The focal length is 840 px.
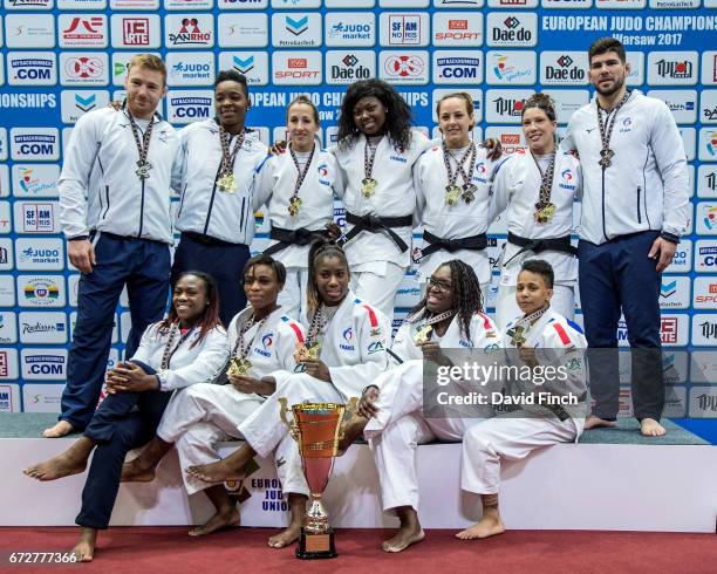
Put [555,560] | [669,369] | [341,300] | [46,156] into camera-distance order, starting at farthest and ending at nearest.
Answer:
[46,156]
[669,369]
[341,300]
[555,560]

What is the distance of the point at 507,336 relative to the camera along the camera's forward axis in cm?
431

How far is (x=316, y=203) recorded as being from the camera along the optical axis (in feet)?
16.3

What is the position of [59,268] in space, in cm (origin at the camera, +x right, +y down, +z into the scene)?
(-231, -14, 649)

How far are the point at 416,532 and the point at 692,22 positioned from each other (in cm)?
443

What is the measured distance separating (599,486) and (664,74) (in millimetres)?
3484

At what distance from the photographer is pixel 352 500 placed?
4090mm

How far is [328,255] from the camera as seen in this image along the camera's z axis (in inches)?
167

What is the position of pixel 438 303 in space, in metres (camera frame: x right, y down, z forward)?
(0.40, 0.08, 4.20)

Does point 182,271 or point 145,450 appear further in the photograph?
point 182,271

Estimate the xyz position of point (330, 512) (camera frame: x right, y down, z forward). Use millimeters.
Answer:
(-134, 1097, 4098)

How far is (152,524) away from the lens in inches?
163

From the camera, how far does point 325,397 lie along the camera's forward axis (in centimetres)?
402

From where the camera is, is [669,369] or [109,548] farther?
[669,369]

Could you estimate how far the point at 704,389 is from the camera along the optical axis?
6492 millimetres

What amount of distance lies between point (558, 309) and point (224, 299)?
6.34 ft

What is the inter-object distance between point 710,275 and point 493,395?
306 cm

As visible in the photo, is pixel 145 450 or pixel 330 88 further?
pixel 330 88

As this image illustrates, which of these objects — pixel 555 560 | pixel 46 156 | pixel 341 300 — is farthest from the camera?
pixel 46 156

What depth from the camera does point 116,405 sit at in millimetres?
3832

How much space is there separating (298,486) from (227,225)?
172 centimetres

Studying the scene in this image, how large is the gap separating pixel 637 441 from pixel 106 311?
287cm

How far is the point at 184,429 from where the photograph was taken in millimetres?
3986
